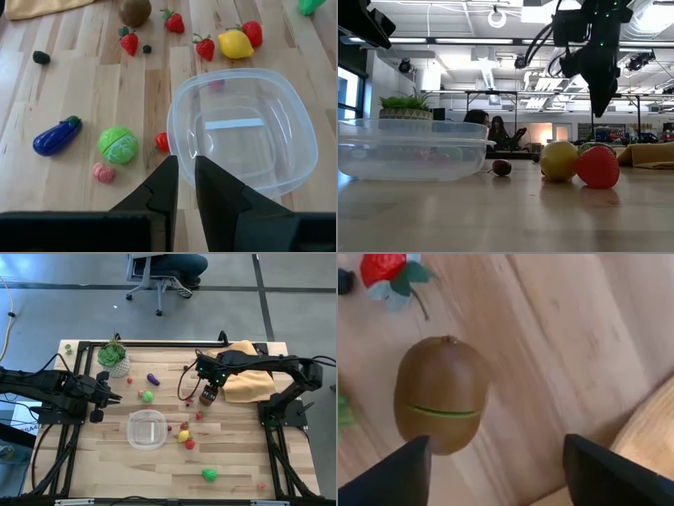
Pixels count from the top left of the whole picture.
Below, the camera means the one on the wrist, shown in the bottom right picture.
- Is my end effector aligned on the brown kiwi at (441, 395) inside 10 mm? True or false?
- false
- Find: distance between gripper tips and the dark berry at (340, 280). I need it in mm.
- Close to 142 mm.
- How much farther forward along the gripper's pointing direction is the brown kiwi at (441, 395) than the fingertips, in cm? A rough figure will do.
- Around 6 cm to go.
